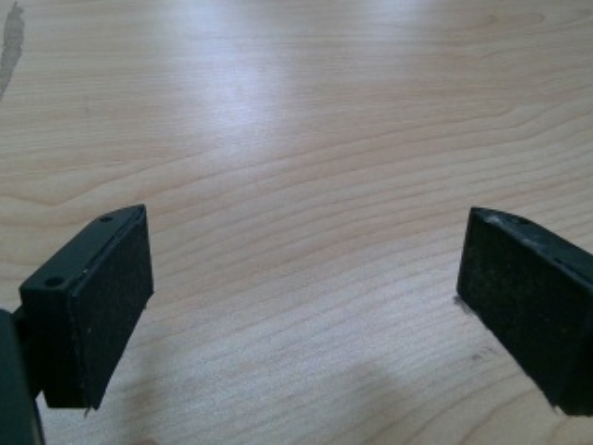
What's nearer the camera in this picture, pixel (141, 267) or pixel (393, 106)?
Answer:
pixel (141, 267)
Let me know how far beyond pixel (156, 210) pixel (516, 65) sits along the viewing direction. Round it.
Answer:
11cm
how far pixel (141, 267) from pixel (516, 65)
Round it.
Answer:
25cm
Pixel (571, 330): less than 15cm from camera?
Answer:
yep
